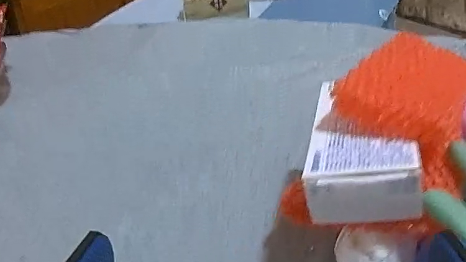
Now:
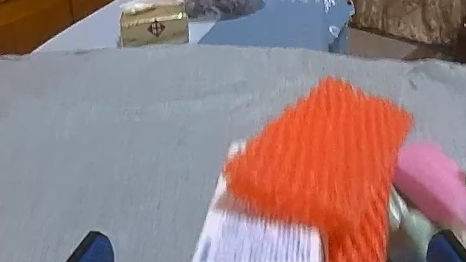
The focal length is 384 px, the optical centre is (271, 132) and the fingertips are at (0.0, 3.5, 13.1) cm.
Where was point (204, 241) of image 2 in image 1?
[313, 153]
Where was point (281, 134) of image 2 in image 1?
[375, 66]
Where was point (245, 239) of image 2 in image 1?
[352, 149]
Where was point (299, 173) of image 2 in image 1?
[395, 94]
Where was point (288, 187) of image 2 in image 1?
[389, 103]
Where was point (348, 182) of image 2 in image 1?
[438, 104]
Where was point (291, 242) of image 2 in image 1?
[393, 150]
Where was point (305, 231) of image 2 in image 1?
[404, 142]
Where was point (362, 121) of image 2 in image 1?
[438, 63]
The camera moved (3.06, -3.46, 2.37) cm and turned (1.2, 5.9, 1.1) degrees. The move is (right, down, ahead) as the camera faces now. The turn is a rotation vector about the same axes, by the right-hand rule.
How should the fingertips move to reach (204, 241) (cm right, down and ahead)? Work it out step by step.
In image 1: (313, 153)
Lens distortion: small
With the camera's turn undone = (313, 153) rotated by (-1.2, -5.9, -1.1) degrees = (274, 161)
Shift in y = 161 - 241 = -80 px
Pixels from centre = 161 - 132 = 29 px
Depth = (focal length × move down - pixels from centre × move ahead) / shift = (384 × (-3.46) - 29 × 2.37) / (-80) = (-1328.64 - 68.73) / (-80) = -1397.37 / (-80) = 17.5 cm
Right of the camera ≈ -3.2 cm
Down from the camera ≈ 5.2 cm
Offset = (right, down, depth) - fingertips = (-3.2, 5.2, 17.5) - (0.0, 3.5, 13.1) = (-3.2, 1.7, 4.4) cm
Between the fingers? no
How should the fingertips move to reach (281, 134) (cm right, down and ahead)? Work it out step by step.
In image 1: (375, 66)
Lens distortion: small
With the camera's turn undone = (375, 66) rotated by (-1.2, -5.9, -1.1) degrees = (332, 74)
Shift in y = 74 - 134 = -60 px
Pixels from centre = 74 - 132 = -58 px
Depth = (focal length × move down - pixels from centre × move ahead) / shift = (384 × (-3.46) - (-58) × 2.37) / (-60) = (-1328.64 - (-137.46)) / (-60) = -1191.18 / (-60) = 19.9 cm
Right of the camera = (x - centre x) × depth / focal length = (281 - 271) × 19.9 / 384 = 0.5 cm
Down from the camera = (y - centre y) × depth / focal length = (134 - 132) × 19.9 / 384 = 0.1 cm
Offset = (right, down, depth) - fingertips = (0.5, 0.1, 19.9) - (0.0, 3.5, 13.1) = (0.5, -3.4, 6.8) cm
Between the fingers? no
